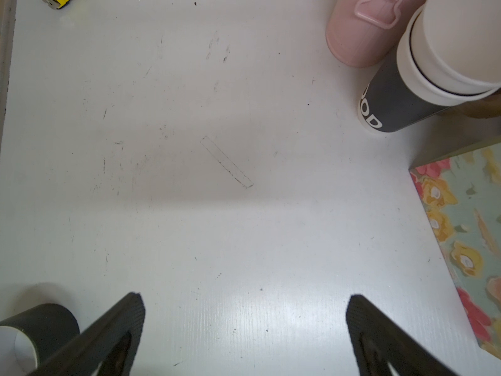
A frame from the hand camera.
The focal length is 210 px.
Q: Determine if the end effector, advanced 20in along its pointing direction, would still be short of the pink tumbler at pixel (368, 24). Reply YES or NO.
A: NO
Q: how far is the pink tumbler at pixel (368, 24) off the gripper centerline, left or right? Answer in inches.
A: 5.4in to the right
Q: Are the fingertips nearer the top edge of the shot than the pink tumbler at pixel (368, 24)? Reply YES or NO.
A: NO
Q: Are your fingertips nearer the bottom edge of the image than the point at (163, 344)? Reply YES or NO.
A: NO
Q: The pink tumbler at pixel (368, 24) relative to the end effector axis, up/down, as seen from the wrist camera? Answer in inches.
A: 5.3in up
